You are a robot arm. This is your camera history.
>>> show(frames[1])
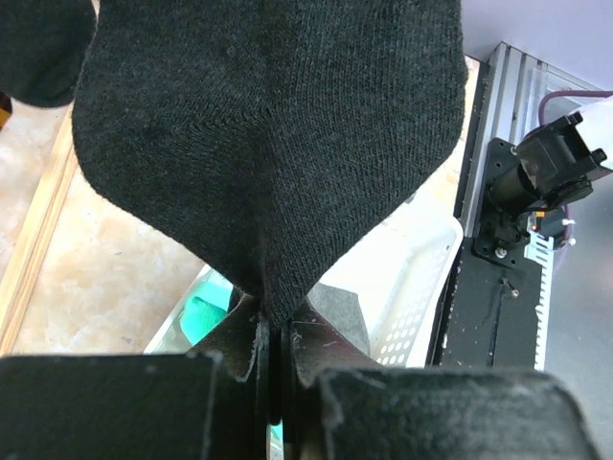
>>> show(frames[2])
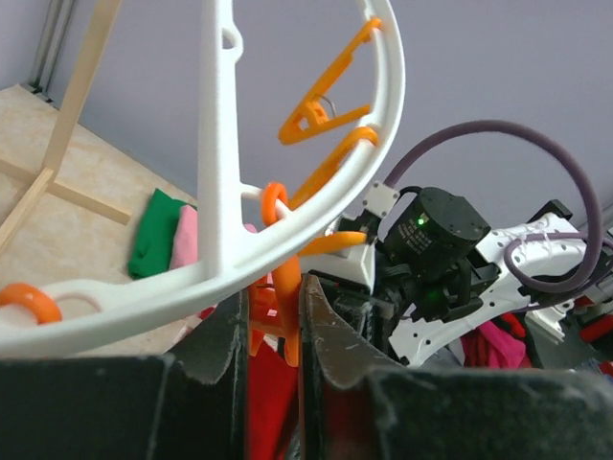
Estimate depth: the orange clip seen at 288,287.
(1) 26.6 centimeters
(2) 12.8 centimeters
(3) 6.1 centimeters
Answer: 2
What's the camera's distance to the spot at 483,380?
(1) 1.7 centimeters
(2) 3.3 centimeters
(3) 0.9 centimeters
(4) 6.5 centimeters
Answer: 2
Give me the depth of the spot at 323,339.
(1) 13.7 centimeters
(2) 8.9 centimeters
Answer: 2
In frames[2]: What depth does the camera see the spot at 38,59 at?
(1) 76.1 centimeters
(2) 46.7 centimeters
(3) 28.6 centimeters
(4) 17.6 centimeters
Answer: 1
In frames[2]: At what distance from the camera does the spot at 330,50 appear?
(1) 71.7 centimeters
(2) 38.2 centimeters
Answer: 1
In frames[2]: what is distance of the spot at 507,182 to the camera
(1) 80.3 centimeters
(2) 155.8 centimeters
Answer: 1
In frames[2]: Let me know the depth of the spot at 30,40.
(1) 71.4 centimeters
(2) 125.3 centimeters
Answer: 1
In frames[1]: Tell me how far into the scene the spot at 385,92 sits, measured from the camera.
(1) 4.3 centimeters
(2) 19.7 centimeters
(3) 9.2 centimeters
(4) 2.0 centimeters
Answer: 3
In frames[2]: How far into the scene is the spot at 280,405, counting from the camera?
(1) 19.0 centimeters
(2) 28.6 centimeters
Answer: 2
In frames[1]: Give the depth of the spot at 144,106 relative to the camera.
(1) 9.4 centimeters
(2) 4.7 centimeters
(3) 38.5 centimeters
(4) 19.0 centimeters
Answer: 1
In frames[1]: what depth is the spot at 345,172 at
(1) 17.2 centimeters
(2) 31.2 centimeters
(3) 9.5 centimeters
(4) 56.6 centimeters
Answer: 3
